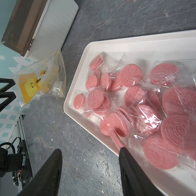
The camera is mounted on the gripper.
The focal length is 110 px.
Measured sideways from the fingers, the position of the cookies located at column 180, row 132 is 11.4 cm to the right.
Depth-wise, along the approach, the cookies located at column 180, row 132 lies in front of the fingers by 4.2 cm.
